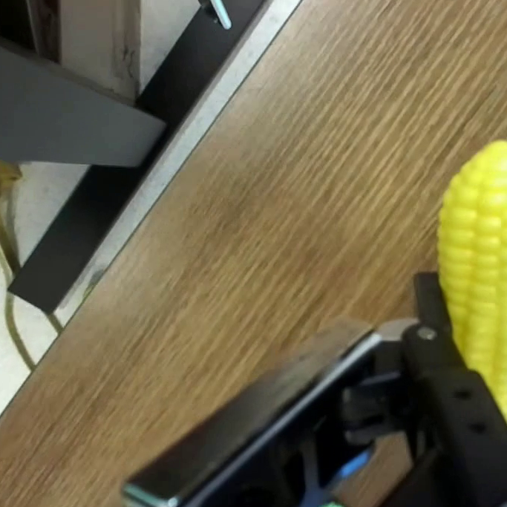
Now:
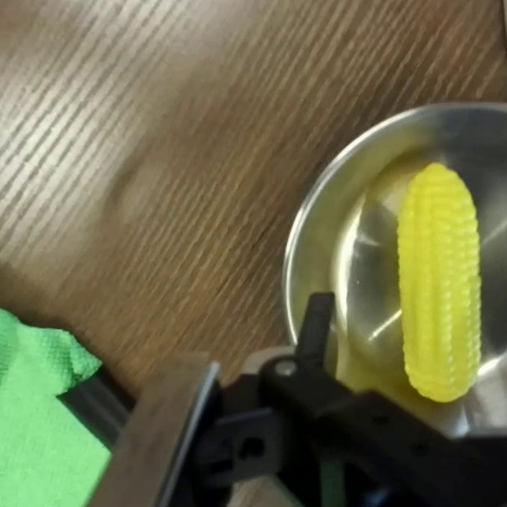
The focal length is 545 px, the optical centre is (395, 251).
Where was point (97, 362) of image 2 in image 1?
out of view
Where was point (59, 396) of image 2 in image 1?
out of view
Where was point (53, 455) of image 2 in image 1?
out of view
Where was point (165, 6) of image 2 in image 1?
out of view
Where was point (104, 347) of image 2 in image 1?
out of view
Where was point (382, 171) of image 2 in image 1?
out of view
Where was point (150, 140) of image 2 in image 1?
hidden
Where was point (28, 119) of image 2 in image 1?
hidden
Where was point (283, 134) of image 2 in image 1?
out of view
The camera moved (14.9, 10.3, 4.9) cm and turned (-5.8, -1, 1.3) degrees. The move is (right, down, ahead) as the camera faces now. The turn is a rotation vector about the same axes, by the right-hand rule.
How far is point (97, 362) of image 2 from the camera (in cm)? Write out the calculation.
Same point in image 1: out of view, so can't triangulate
Estimated depth ≈ 21.8 cm
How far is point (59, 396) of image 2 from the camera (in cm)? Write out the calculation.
Same point in image 1: out of view, so can't triangulate
Estimated depth ≈ 21.4 cm
